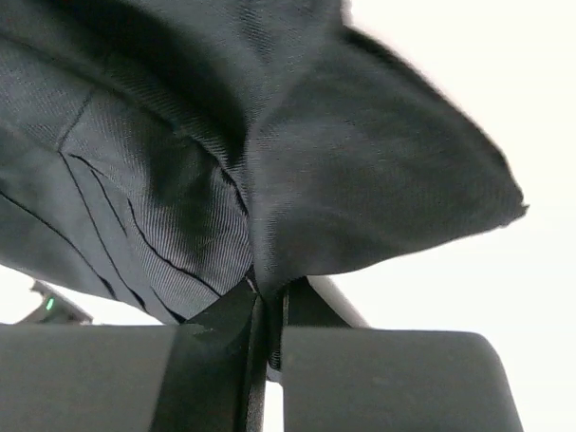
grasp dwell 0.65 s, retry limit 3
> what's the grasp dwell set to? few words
0.65 s
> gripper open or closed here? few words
Closed, or nearly so
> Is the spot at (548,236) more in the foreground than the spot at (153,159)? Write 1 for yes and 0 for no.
1
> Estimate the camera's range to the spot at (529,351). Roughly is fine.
The spot at (529,351) sits about 11 centimeters away.
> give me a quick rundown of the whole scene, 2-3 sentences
A wrist camera looks past two dark gripper fingers at a bunched-up piece of dark fabric with visible seams. The fabric is pinched at the fingertips and spreads out over a plain white background. A small dark object with a green light is partly visible at the lower left.
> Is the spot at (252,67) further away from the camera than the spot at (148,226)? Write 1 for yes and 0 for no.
0
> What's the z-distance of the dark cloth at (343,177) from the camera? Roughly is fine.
About 10 centimeters.
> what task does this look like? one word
Folding
